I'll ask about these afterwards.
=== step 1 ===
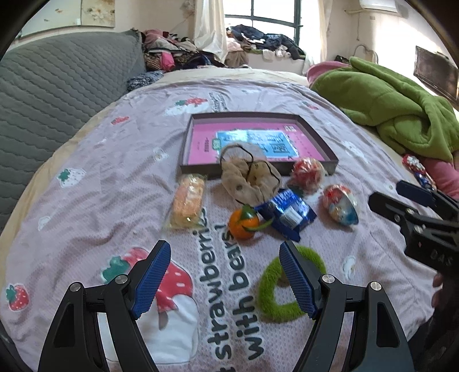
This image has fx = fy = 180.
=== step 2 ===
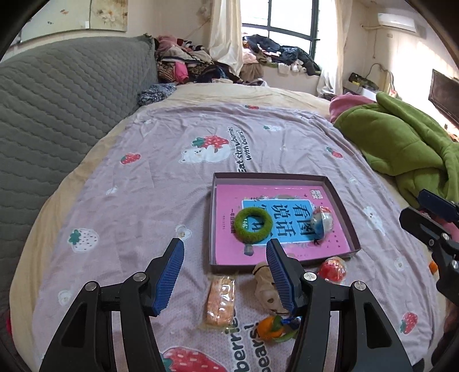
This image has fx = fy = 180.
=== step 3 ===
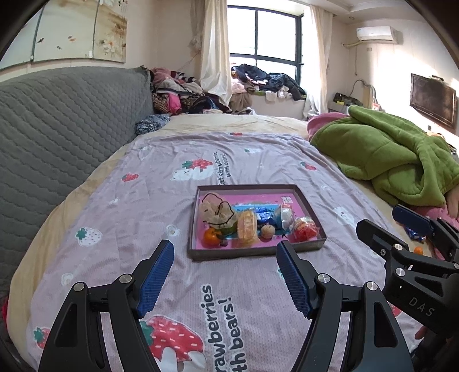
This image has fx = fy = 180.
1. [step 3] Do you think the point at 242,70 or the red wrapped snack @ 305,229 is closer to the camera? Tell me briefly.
The red wrapped snack @ 305,229, it seems.
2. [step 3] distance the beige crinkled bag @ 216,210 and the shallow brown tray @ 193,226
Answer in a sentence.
It comes to 6.5 cm.
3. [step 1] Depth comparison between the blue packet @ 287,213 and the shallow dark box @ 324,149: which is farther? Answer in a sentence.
I'd go with the shallow dark box.
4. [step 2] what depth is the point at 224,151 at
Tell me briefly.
52.3 cm or so.
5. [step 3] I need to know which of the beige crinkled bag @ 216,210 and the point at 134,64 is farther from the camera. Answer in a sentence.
The point at 134,64 is further away.
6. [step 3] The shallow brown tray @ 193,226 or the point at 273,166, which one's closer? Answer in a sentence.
It's the shallow brown tray @ 193,226.
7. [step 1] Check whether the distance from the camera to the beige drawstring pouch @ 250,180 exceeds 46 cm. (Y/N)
N
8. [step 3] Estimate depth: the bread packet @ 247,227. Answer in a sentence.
The depth is 35.4 cm.
